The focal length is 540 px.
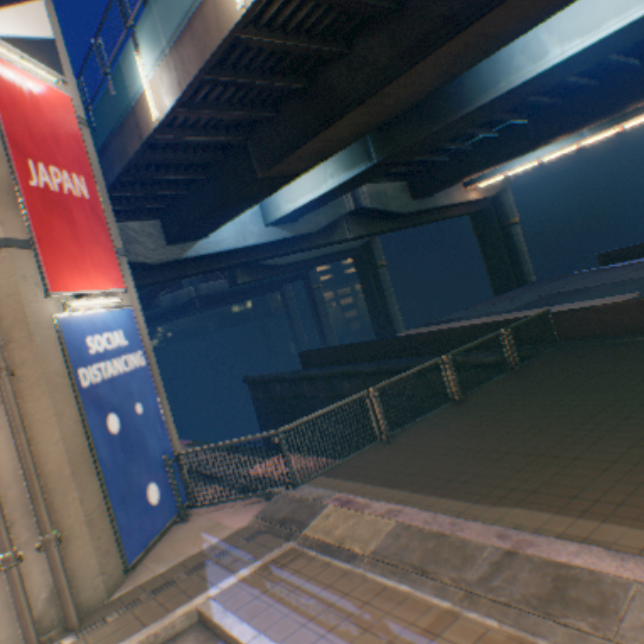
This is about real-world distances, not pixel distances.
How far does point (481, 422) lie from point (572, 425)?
76.7 inches

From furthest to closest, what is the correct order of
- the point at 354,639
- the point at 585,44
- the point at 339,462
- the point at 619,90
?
the point at 619,90 → the point at 585,44 → the point at 339,462 → the point at 354,639

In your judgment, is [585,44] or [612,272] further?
[612,272]

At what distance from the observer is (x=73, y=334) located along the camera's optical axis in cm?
907

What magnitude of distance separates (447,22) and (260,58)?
4.53 m

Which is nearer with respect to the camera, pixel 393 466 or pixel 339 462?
pixel 393 466

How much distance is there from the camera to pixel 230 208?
2066 centimetres

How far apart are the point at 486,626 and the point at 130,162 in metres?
15.7

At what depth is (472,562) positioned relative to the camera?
253 inches

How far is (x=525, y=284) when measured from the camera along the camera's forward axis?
41.2 metres

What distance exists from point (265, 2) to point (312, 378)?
1865 centimetres

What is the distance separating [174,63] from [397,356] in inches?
540

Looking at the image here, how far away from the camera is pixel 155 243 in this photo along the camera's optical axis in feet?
78.5

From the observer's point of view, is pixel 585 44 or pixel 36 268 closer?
pixel 36 268

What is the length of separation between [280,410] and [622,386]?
21085 mm

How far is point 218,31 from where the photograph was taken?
1107 centimetres

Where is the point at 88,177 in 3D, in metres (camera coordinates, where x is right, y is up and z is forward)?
(-4.90, 3.04, 10.91)

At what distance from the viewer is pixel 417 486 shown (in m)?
8.96

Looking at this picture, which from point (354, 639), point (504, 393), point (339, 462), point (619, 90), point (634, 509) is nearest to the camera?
point (354, 639)

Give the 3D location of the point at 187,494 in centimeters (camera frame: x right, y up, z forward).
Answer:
(-275, -348, 1105)

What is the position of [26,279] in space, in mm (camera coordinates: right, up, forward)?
(-4712, 704, 8328)

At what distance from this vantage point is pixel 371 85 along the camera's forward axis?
12.7 metres

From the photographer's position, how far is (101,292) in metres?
10.8
